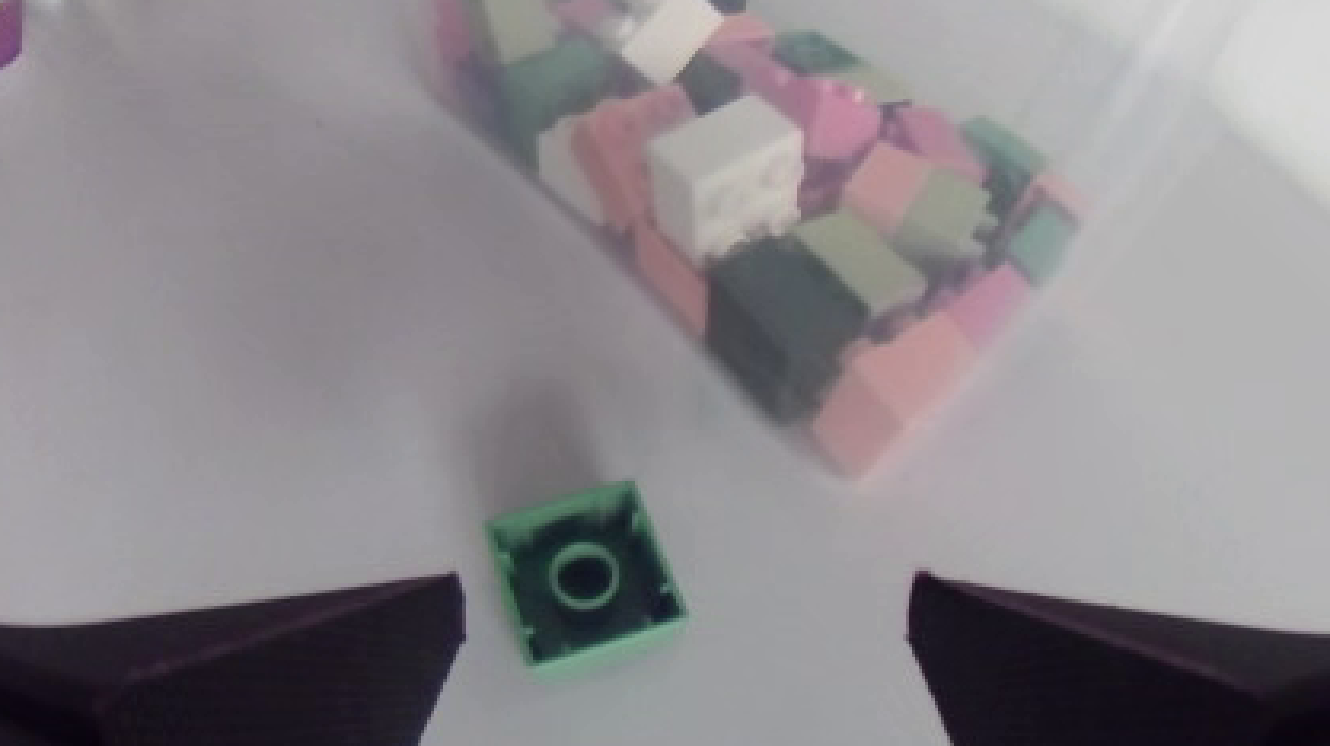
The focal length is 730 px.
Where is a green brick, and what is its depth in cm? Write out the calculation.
Pixel: (585, 581)
Endpoints: (506, 601), (662, 553)
Size in pixels = sqrt((662 - 506)^2 + (601 - 553)^2) = 163 px
Real size: about 3.2 cm
Distance = focal length * real size / size in pixels = 730 * 3.2 / 163 = 14.3 cm
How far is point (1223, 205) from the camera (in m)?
0.286
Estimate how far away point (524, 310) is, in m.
0.196
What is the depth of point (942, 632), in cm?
9.0
